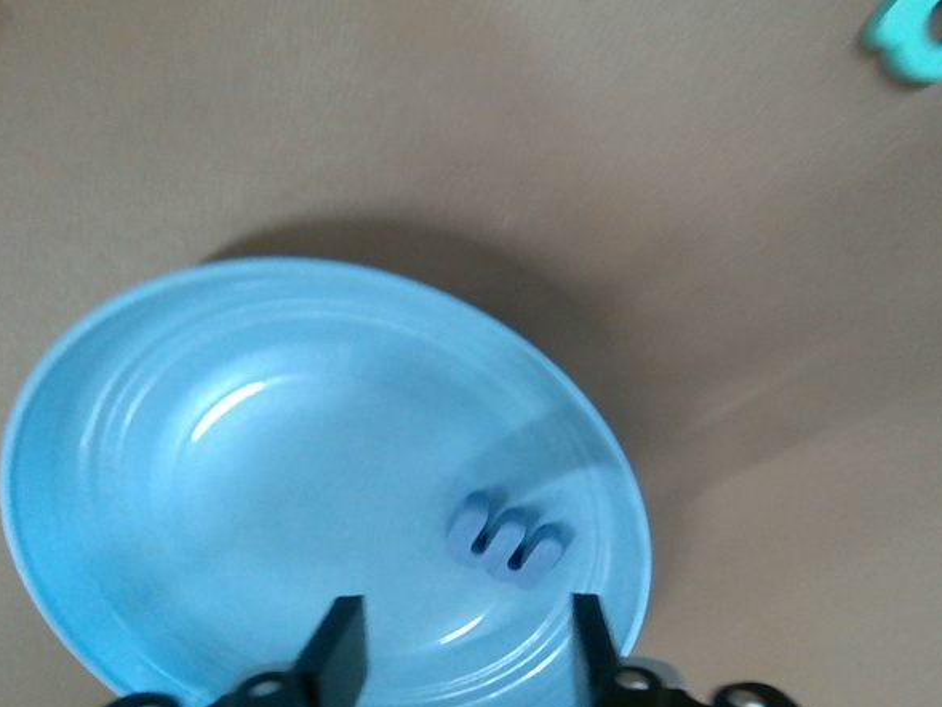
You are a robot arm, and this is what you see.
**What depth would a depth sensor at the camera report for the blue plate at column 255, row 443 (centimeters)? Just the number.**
19.5

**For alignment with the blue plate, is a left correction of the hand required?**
yes

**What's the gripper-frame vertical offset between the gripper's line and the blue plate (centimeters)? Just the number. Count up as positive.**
4.3

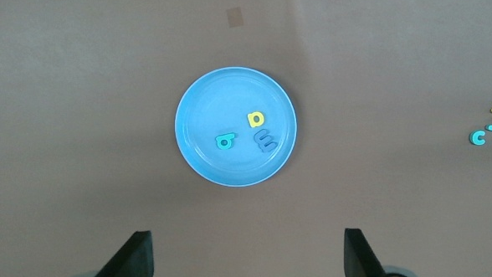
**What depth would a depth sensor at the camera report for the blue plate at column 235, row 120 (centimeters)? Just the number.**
54.5

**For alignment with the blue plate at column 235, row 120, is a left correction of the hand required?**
yes

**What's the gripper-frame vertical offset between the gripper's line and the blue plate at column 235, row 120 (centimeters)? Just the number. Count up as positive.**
1.7

